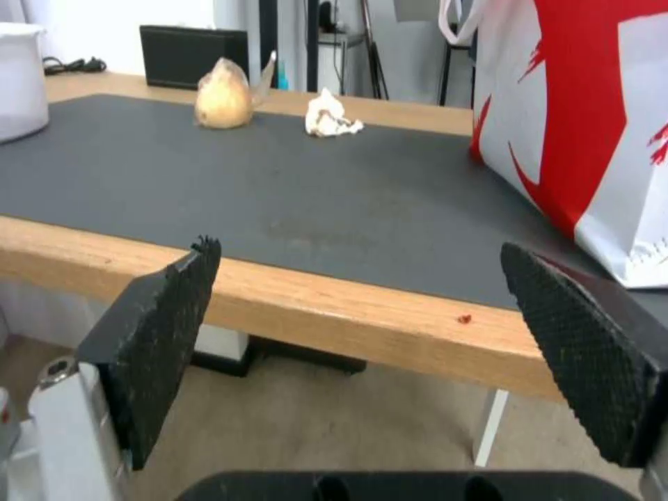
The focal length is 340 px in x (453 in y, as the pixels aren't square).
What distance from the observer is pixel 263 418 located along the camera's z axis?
110.2 centimetres

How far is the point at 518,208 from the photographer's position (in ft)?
1.181

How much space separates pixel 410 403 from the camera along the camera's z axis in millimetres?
1177

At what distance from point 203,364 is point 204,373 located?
28 mm

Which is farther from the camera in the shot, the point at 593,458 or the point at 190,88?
the point at 593,458

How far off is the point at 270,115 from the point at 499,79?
40.4 centimetres

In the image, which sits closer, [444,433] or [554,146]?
[554,146]

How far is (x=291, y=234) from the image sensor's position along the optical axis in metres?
0.298

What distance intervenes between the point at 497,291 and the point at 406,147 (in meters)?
0.286

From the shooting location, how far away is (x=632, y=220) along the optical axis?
0.789 ft

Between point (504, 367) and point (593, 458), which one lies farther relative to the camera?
point (593, 458)

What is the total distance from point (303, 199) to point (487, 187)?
0.714 ft

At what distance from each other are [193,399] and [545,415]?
3.885 ft

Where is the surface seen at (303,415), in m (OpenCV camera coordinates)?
(-0.105, 0.413, 1.117)

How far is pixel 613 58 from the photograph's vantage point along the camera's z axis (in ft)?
0.742

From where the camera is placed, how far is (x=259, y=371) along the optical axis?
4.058 feet

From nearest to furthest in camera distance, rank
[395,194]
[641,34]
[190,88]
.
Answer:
[641,34]
[395,194]
[190,88]

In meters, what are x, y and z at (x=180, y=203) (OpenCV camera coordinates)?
(-0.152, -0.033, 0.335)

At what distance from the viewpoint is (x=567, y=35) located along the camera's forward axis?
0.810 feet

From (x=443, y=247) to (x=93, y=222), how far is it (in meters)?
0.308

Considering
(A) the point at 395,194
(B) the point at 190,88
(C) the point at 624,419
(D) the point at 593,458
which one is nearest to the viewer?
(C) the point at 624,419

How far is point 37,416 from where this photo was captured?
0.208 feet

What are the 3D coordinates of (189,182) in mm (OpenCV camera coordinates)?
(-159, -53, 374)
